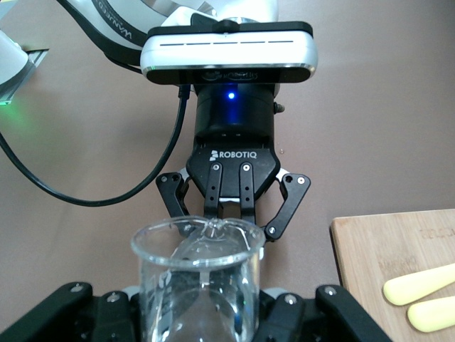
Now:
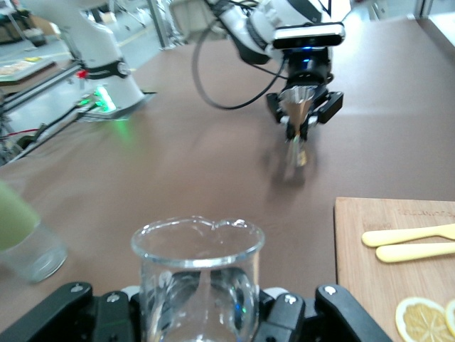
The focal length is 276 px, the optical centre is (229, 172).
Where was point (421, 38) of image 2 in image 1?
out of view
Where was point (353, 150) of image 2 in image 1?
[338, 126]
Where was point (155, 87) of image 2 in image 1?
[44, 40]
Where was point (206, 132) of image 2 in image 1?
[132, 115]
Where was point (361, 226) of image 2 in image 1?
[377, 268]
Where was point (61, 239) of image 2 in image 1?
out of view
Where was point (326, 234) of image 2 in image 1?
[328, 277]
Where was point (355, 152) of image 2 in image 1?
[340, 130]
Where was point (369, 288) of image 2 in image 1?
out of view
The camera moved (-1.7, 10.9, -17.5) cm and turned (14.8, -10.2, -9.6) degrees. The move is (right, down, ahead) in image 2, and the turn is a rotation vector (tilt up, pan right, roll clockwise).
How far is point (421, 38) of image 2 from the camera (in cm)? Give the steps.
Same point in image 1: out of view, so can't triangulate
Estimated depth: about 92.2 cm
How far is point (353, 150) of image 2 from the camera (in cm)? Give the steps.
Same point in image 1: (338, 126)
Lens distortion: small
Corrected for the turn = (338, 126) rotated by (-14.8, 10.2, 9.6) degrees = (400, 222)
Disparity in y = 222 - 150 = 72 px
Pixels from centre = 222 - 172 = 50 px
Depth = (focal length * move down - pixels from centre * move ahead) / disparity = (276 * 10.9 - 50 * (-17.5)) / 72 = (3008.4 - (-875)) / 72 = 3883.4 / 72 = 53.9 cm
